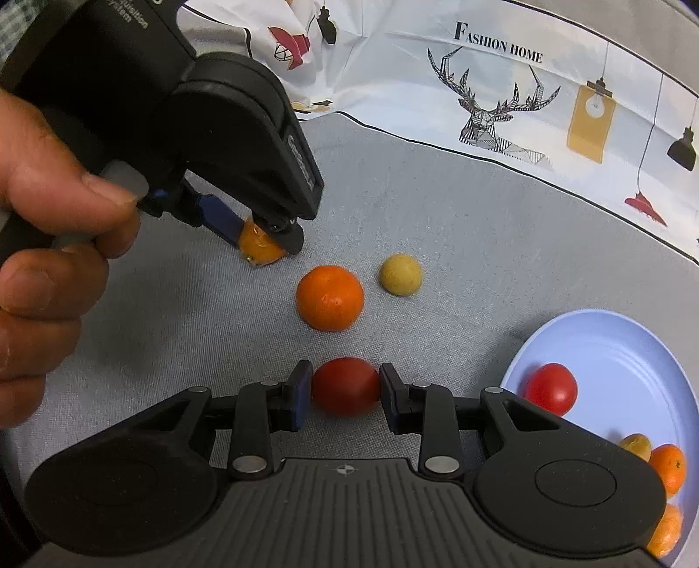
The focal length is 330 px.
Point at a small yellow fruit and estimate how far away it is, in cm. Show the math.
Location: (401, 273)
Endpoints: (379, 275), (422, 275)
Size in the image = 422 - 379 = 43 px
True size ~ 2.7 cm
Distance from the camera = focal length * true size / size in the image = 330 * 2.7 / 43 = 20.7 cm
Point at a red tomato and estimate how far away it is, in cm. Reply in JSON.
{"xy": [551, 387], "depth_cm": 14.0}
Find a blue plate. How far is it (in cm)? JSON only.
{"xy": [622, 351], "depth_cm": 16.3}
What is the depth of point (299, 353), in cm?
17.8
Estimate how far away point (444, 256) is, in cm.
22.7
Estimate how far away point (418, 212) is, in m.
0.254
